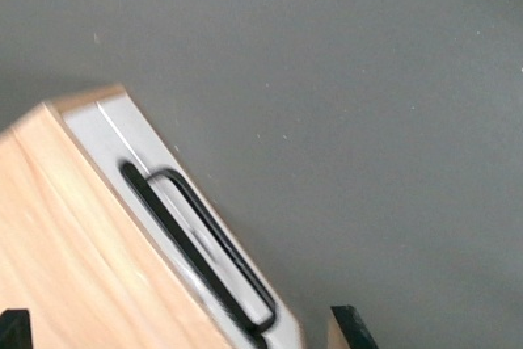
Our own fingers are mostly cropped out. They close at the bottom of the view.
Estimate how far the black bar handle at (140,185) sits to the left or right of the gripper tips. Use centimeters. 4.8 cm left
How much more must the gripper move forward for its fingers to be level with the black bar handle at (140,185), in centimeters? 24.3 cm
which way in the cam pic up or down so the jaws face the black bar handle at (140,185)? up
